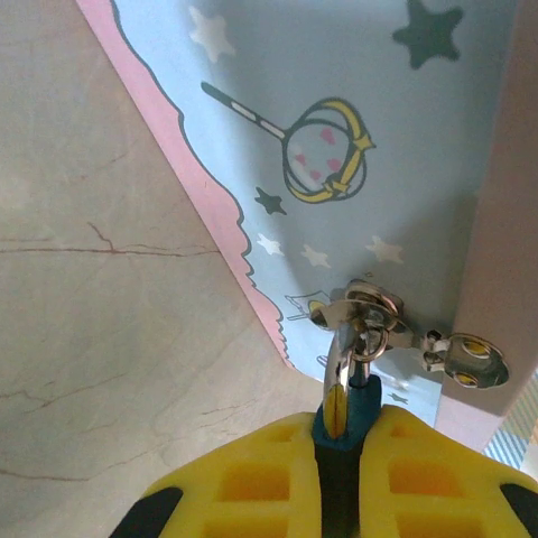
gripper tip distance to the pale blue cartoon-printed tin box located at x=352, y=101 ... 68mm
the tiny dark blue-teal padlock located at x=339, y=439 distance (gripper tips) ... 17mm
